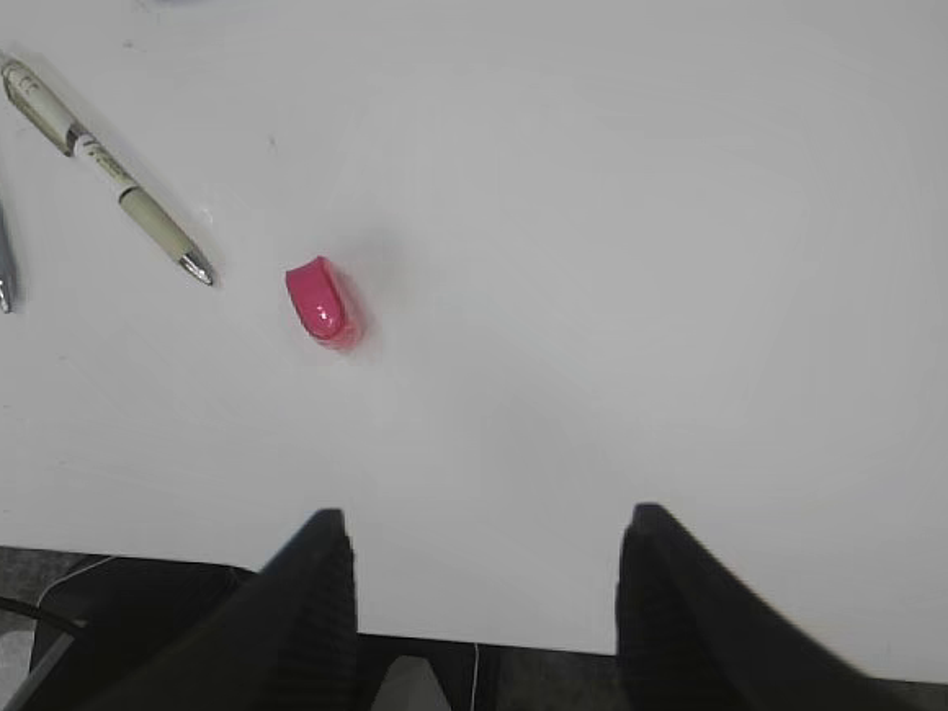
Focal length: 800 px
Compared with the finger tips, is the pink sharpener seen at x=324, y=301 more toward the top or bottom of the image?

top

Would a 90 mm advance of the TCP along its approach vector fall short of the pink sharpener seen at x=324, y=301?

yep

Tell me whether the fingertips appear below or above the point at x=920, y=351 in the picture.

below

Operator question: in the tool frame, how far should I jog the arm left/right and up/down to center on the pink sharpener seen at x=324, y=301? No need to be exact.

left by 6 cm / down by 4 cm

